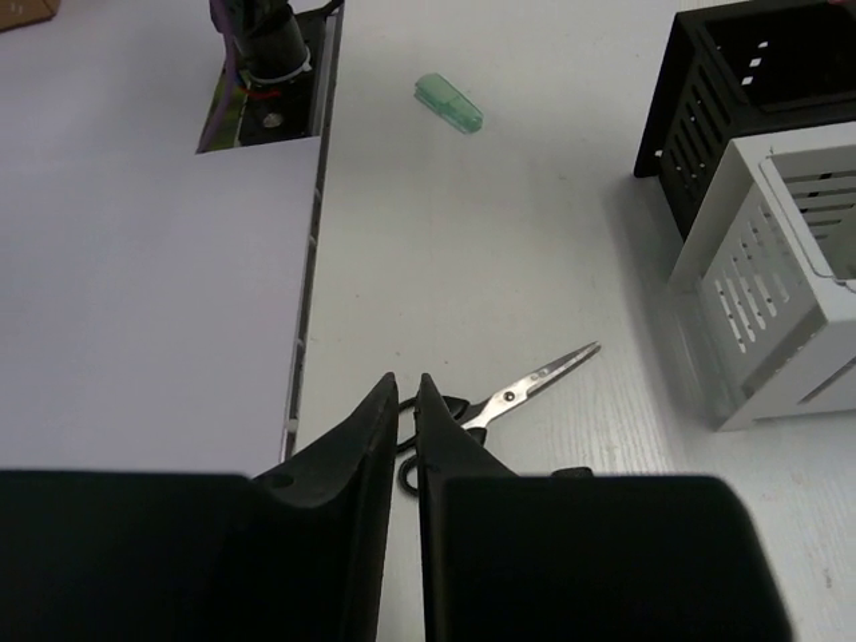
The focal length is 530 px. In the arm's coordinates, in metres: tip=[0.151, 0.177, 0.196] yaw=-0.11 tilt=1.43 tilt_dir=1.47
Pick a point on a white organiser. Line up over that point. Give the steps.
White organiser: pixel (768, 257)
Going straight down, the gripper lands at: (451, 520)
Gap right in the image ≈ 0.160 m
Gap up in the image ≈ 0.093 m
Image right, in the arm's axes = (cos(yaw), sin(yaw)) = (cos(-0.11), sin(-0.11)) = (0.994, -0.110)
Image up, in the arm's axes = (-sin(yaw), cos(yaw)) = (0.110, 0.994)
Move = gap right × image right + gap up × image up = 0.160 × (0.994, -0.110) + 0.093 × (0.110, 0.994) = (0.169, 0.075) m
Target = tip + move = (0.151, 0.177) + (0.169, 0.075) = (0.320, 0.252) m
Distance to move = √(0.169² + 0.075²) = 0.185 m
Lined up before moving (within 0.02 m)? 0.185 ≥ 0.02, so no
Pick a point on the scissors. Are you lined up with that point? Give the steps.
Scissors: pixel (474, 417)
Going straight down, the gripper lands at: (451, 520)
Gap right in the image ≈ 0.016 m
Gap up in the image ≈ 0.062 m
Image right, in the arm's axes = (cos(yaw), sin(yaw)) = (cos(-0.11), sin(-0.11)) = (0.994, -0.110)
Image up, in the arm's axes = (-sin(yaw), cos(yaw)) = (0.110, 0.994)
Move = gap right × image right + gap up × image up = 0.016 × (0.994, -0.110) + 0.062 × (0.110, 0.994) = (0.023, 0.060) m
Target = tip + move = (0.151, 0.177) + (0.023, 0.060) = (0.174, 0.237) m
Distance to move = √(0.023² + 0.060²) = 0.064 m
Lined up (within 0.02 m)? 0.064 ≥ 0.02, so no
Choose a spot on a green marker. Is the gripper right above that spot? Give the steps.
Green marker: pixel (438, 94)
Going straight down, the gripper lands at: (451, 520)
Gap right in the image ≈ -0.004 m
Gap up in the image ≈ 0.375 m
Image right, in the arm's axes = (cos(yaw), sin(yaw)) = (cos(-0.11), sin(-0.11)) = (0.994, -0.110)
Image up, in the arm's axes = (-sin(yaw), cos(yaw)) = (0.110, 0.994)
Move = gap right × image right + gap up × image up = -0.004 × (0.994, -0.110) + 0.375 × (0.110, 0.994) = (0.037, 0.373) m
Target = tip + move = (0.151, 0.177) + (0.037, 0.373) = (0.188, 0.550) m
Distance to move = √(0.037² + 0.373²) = 0.375 m
Lined up (within 0.02 m)? 0.375 ≥ 0.02, so no
